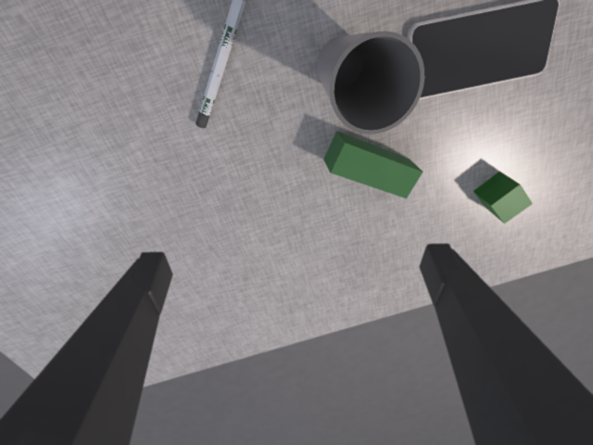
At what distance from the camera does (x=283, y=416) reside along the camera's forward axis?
2.27 m

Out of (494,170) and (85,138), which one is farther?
(494,170)

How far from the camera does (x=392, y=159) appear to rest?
0.35 metres

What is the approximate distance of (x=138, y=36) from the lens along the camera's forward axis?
295 mm

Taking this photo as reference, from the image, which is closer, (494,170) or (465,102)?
(465,102)

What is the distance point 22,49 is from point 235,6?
184 millimetres

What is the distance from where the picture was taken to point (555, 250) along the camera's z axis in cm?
49.6

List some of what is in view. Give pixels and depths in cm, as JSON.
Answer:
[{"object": "pencil", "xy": [220, 61], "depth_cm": 30.4}, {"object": "phone", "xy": [485, 45], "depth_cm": 32.6}, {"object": "cup", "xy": [372, 79], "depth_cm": 30.5}, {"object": "block", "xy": [372, 165], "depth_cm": 34.6}]

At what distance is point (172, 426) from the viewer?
2.18 m

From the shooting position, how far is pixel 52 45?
11.45 inches

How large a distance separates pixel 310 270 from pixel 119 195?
0.810 feet

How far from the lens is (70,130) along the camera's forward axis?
32.8 cm

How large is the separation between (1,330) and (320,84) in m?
0.51

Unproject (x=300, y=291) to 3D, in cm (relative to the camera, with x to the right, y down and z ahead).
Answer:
(0.6, 9.6, 47.7)

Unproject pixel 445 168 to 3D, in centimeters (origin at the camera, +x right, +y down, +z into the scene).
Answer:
(17.4, -6.3, 40.1)

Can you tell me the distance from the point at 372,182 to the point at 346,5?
0.16m

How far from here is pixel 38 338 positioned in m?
0.46

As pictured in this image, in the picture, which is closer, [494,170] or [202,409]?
[494,170]
